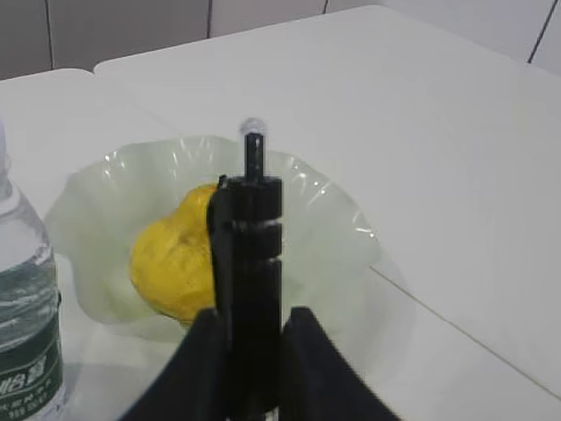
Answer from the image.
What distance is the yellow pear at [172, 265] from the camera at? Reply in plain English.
The camera is 34.2 centimetres from the yellow pear at [172, 265].

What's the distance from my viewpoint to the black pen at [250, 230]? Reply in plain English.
Looks like 10.8 centimetres.

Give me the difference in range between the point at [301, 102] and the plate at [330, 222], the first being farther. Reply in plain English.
The point at [301, 102] is farther by 25.8 centimetres.

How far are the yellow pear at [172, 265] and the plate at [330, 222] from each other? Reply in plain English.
It's about 13.6 centimetres.

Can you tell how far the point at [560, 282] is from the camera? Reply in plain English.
Somewhere near 48.0 centimetres.

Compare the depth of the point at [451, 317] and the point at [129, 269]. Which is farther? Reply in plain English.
I'd go with the point at [451, 317].

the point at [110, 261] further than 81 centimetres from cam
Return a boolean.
False

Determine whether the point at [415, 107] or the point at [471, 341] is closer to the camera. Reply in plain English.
That would be the point at [471, 341].

